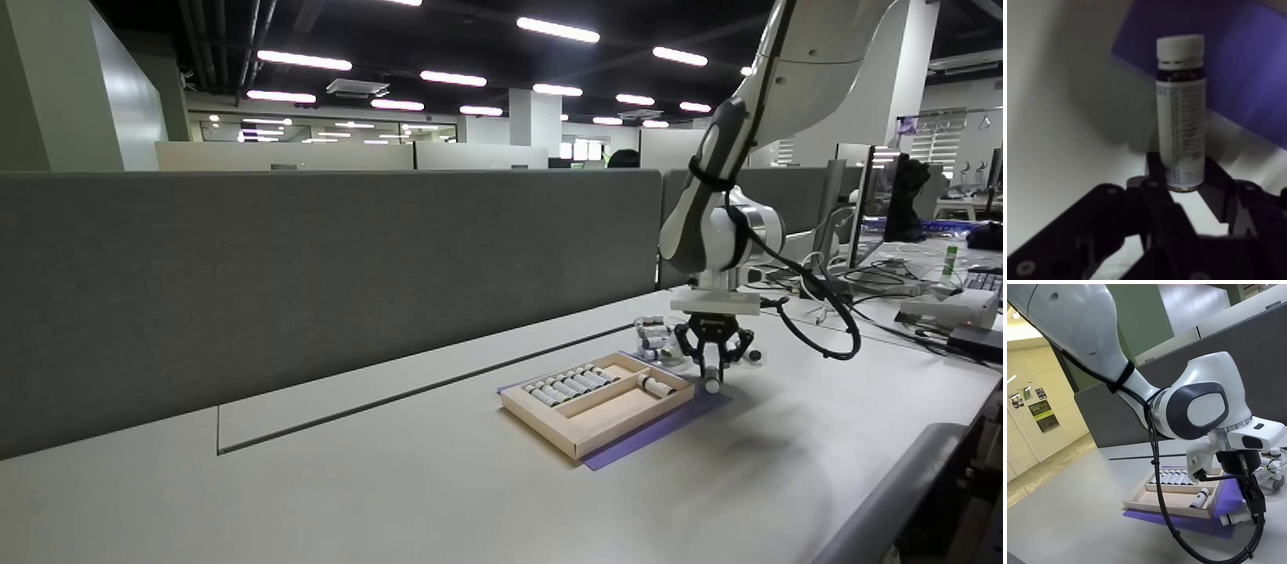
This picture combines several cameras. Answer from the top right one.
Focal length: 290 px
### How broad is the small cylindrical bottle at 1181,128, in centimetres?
2.4

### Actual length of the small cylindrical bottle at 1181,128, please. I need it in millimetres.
78

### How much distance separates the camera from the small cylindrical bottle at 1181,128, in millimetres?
140

